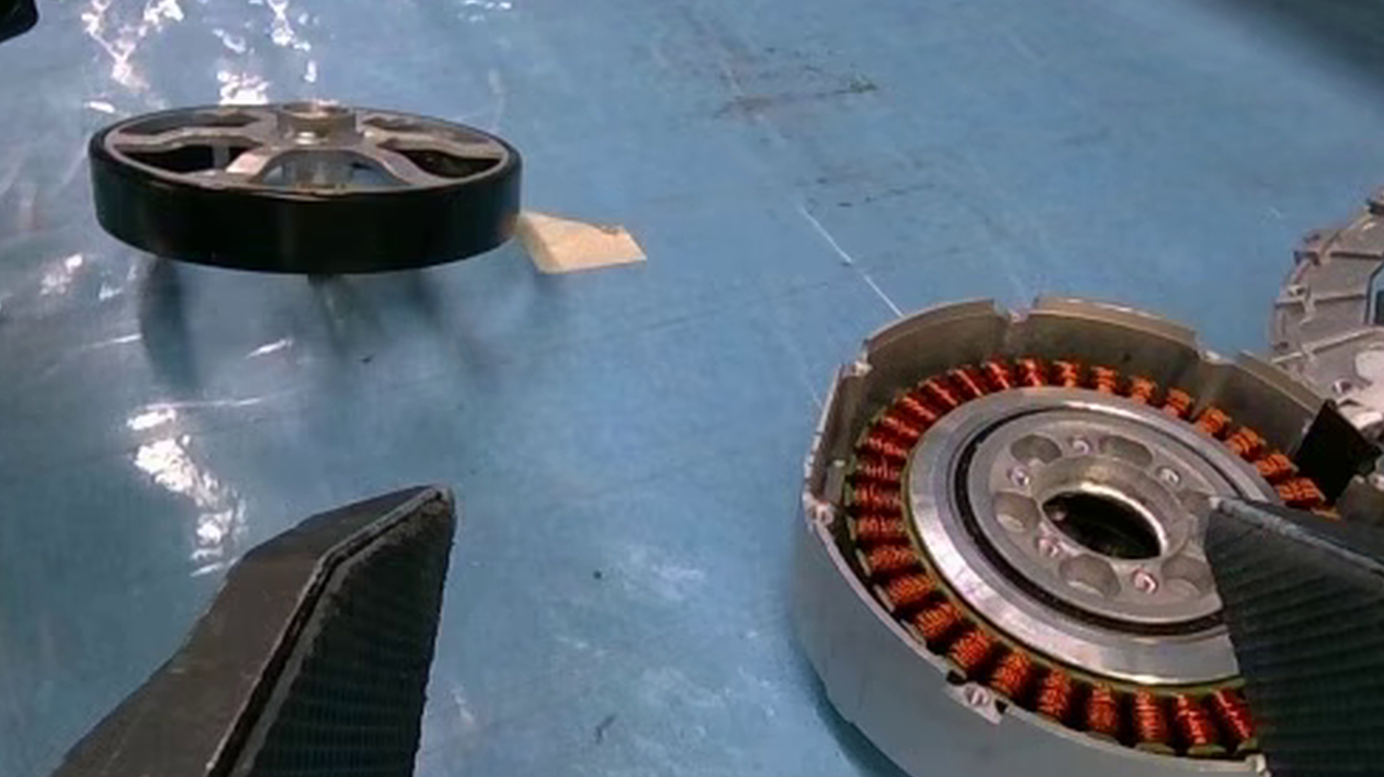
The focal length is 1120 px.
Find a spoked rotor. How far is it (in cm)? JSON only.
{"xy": [306, 185], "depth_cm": 20.3}
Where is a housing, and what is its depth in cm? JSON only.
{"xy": [1054, 552], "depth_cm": 15.1}
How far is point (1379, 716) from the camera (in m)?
0.077
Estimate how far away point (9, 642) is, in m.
0.161
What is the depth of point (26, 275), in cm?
22.3
